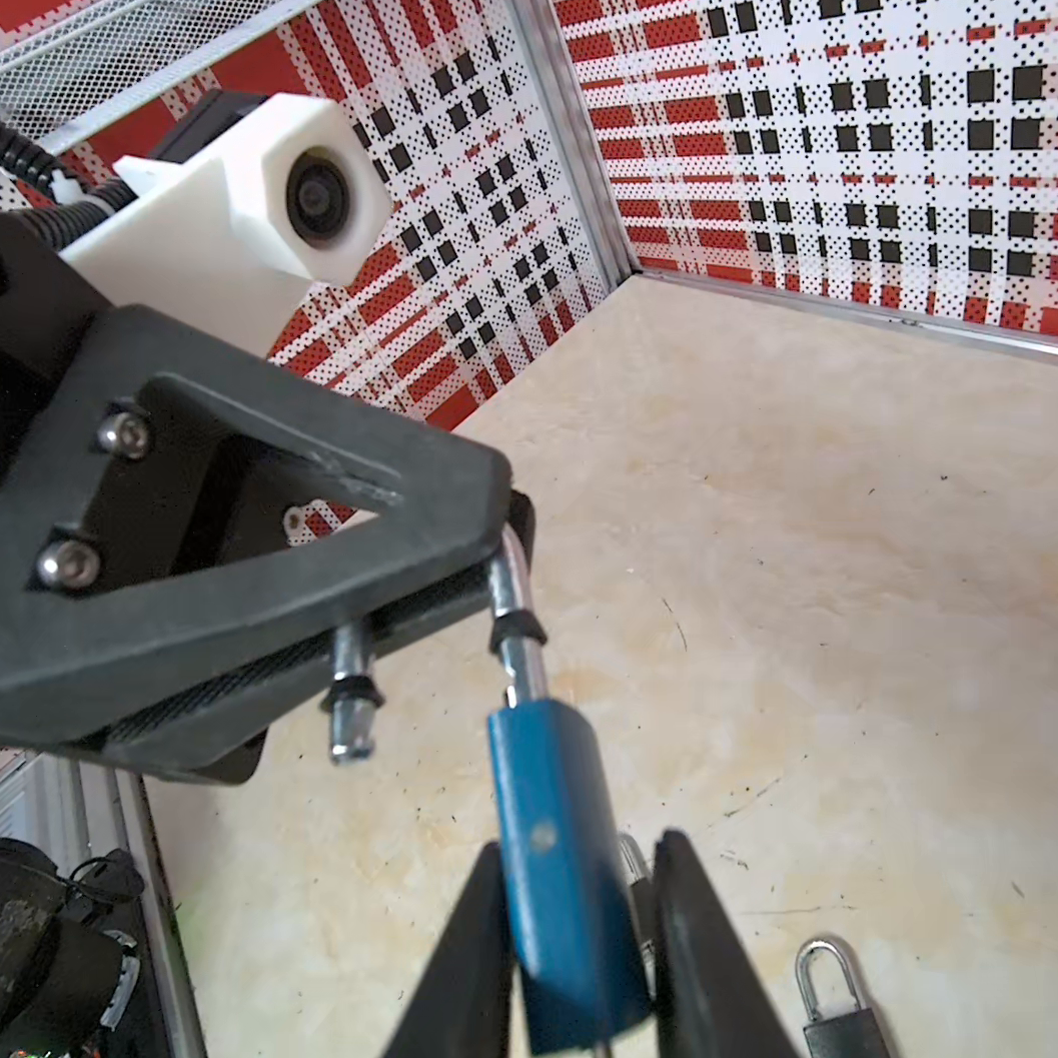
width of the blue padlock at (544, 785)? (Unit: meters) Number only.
0.014

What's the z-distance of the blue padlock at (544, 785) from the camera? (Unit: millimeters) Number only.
80

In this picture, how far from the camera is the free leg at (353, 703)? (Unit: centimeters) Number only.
9.6

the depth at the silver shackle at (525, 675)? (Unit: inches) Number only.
3.5

